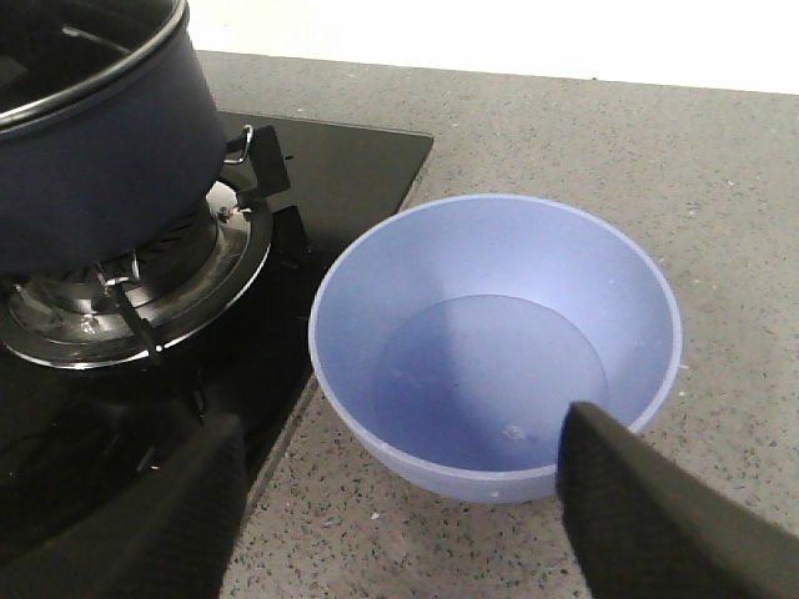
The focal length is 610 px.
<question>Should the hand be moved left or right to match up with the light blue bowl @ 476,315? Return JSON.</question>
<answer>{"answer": "right"}</answer>
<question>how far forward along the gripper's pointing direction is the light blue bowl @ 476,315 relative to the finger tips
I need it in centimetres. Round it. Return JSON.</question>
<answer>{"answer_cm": 20}</answer>
